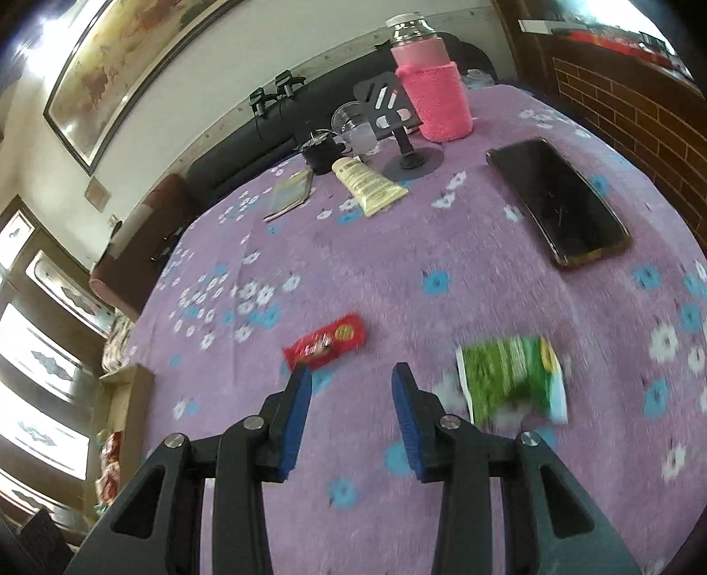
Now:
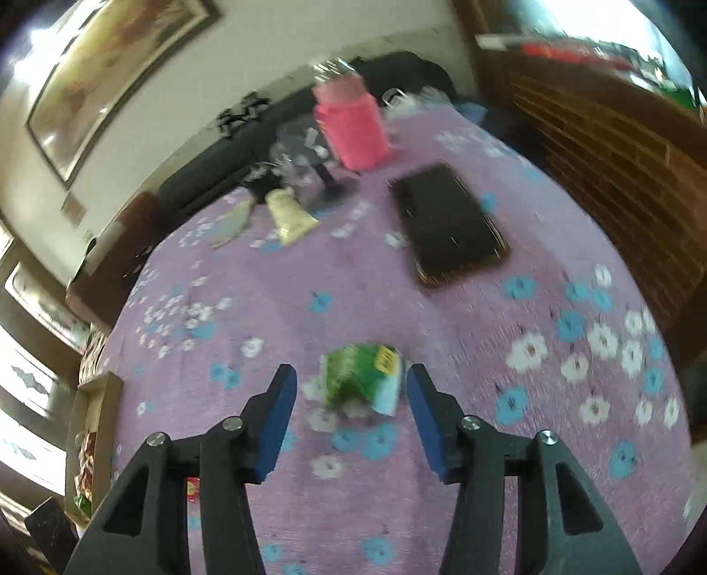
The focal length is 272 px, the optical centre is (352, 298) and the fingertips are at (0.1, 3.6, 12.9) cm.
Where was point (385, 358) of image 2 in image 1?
[547, 352]
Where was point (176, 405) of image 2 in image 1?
[230, 407]
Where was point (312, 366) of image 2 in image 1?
[439, 361]
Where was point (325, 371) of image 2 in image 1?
[463, 368]
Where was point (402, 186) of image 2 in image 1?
[505, 157]
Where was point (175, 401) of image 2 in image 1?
[227, 403]
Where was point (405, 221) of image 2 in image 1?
[519, 195]
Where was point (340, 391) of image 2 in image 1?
[510, 394]
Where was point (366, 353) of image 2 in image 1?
[530, 346]
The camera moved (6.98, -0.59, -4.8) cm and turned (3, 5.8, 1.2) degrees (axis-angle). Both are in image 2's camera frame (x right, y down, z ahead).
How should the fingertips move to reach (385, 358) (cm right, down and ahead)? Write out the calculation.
In image 1: (547, 352)
Lens distortion: too large to triangulate
Estimated depth: about 17.4 cm
Right of the camera = (x - centre x) * depth / focal length = (385 - 352) * 17.4 / 272 = 2.1 cm
Down from the camera = (y - centre y) * depth / focal length = (358 - 298) * 17.4 / 272 = 3.8 cm
From the fingertips = (right, down, depth) - fingertips = (2.1, 3.8, 17.4) - (0.1, 3.6, 12.9) = (2.0, 0.2, 4.5) cm
Between the fingers? no
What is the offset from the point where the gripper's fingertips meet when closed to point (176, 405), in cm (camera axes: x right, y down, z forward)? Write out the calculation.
In image 1: (230, 407)
Lens distortion: too large to triangulate
Estimated depth: about 25.0 cm
Right of the camera: about -20.4 cm
Down from the camera: about 12.4 cm
From the fingertips = (right, down, depth) - fingertips = (-20.4, 12.4, 25.0) - (0.1, 3.6, 12.9) = (-20.5, 8.8, 12.1) cm
Between the fingers? no
